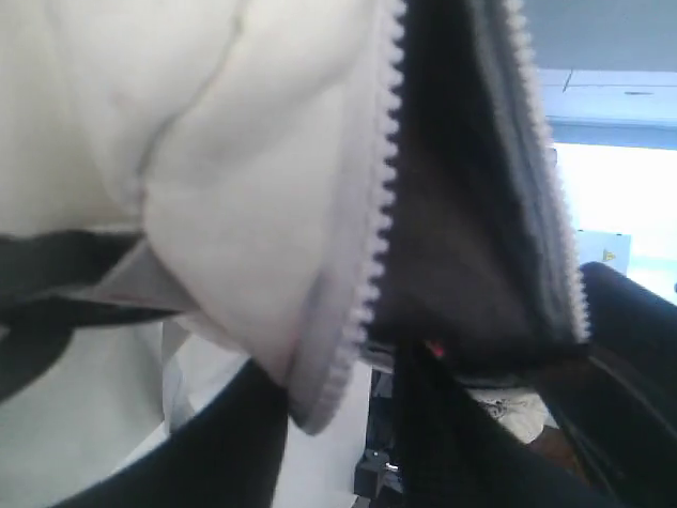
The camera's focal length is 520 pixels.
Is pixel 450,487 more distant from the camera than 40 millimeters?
yes
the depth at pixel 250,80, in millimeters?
It's 74 millimeters away.
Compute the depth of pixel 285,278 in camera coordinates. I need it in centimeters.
It's about 8.4 centimeters away.
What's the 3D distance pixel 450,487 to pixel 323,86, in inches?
Straight line: 2.3 inches.
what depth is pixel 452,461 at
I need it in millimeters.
About 74 millimeters.
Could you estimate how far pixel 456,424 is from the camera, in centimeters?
That's 8.3 centimeters.
